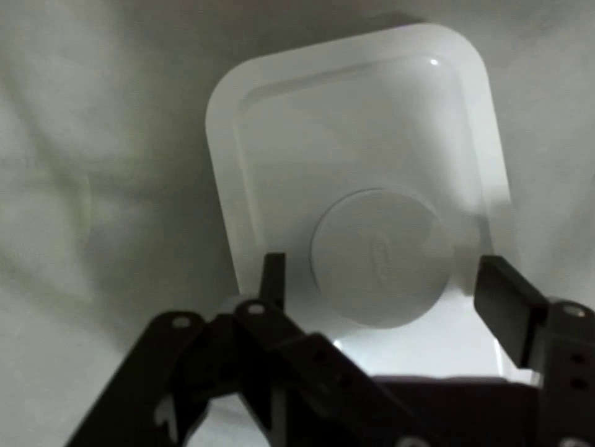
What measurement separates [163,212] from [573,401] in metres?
0.167

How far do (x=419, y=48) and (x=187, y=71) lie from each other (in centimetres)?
9.7

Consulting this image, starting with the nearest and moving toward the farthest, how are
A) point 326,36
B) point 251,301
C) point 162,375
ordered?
1. point 162,375
2. point 251,301
3. point 326,36

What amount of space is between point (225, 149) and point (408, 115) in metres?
0.070

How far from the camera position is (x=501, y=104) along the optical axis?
20.0 cm

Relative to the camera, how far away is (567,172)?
20.3 centimetres

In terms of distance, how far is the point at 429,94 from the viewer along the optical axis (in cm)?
16.8

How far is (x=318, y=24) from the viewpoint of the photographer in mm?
196

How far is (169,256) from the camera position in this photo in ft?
0.666

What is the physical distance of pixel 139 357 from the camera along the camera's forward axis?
0.100 meters

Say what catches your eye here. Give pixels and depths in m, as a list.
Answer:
- lid (352,123): 0.172 m

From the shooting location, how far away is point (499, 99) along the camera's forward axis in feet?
0.656

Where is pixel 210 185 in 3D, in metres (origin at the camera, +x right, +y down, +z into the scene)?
(-0.038, -0.017, 0.201)

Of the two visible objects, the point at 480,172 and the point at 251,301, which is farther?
the point at 480,172

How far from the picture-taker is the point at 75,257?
202 millimetres

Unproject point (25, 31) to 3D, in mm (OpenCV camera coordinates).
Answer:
(-114, -80, 193)

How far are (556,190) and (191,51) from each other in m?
0.173

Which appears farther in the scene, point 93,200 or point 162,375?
point 93,200
